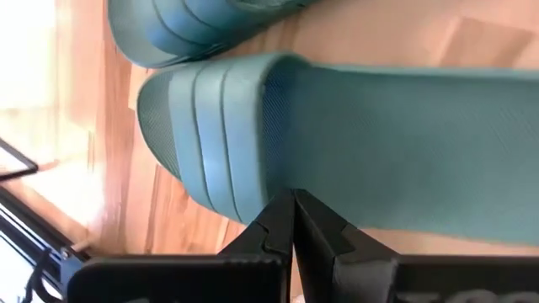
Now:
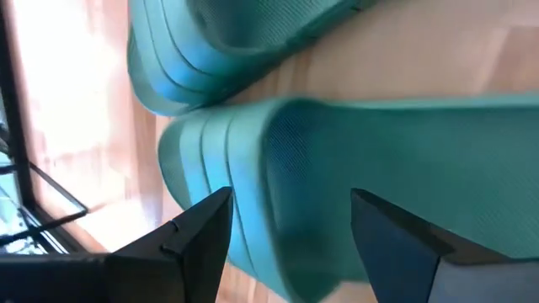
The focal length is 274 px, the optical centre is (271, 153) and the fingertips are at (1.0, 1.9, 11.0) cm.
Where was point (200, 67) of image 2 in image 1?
[200, 16]
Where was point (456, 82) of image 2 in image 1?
[418, 57]
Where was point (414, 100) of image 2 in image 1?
[384, 67]
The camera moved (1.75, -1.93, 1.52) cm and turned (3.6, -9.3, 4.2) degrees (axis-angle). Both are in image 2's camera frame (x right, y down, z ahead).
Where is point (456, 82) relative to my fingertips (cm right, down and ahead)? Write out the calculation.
In image 1: (418, 57)
Lens distortion: small
Corrected for the turn = (418, 57) rotated by (-3.6, 9.3, -4.2) degrees = (469, 54)
Disparity in y = 54 - 82 = -28 px
Pixels from centre = 54 - 153 = -99 px
Depth = (focal length × move down - pixels from centre × move ahead) / disparity = (274 × (-1.93) - (-99) × 1.52) / (-28) = (-528.82 - (-150.48)) / (-28) = -378.34 / (-28) = 13.5 cm
Right of the camera ≈ 9.3 cm
Down from the camera ≈ -3.6 cm
From the fingertips = (right, down, depth) - fingertips = (9.3, -3.6, 13.5) - (1.0, 1.9, 11.0) = (8.3, -5.5, 2.5) cm
Would the fingertips close on that exact spot? no
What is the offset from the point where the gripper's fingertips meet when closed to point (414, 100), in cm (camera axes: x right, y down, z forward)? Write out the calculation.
In image 1: (384, 67)
Lens distortion: small
Corrected for the turn = (384, 67) rotated by (-3.6, 9.3, -4.2) degrees = (431, 69)
Disparity in y = 69 - 100 = -31 px
Pixels from centre = 69 - 153 = -84 px
Depth = (focal length × move down - pixels from centre × move ahead) / disparity = (274 × (-1.93) - (-84) × 1.52) / (-31) = (-528.82 - (-127.68)) / (-31) = -401.14 / (-31) = 12.9 cm
Right of the camera = (x - centre x) × depth / focal length = (414 - 271) × 12.9 / 274 = 6.7 cm
Down from the camera = (y - centre y) × depth / focal length = (100 - 153) × 12.9 / 274 = -2.5 cm
From the fingertips = (right, down, depth) - fingertips = (6.7, -2.5, 12.9) - (1.0, 1.9, 11.0) = (5.7, -4.4, 1.9) cm
Would the fingertips close on that exact spot? no
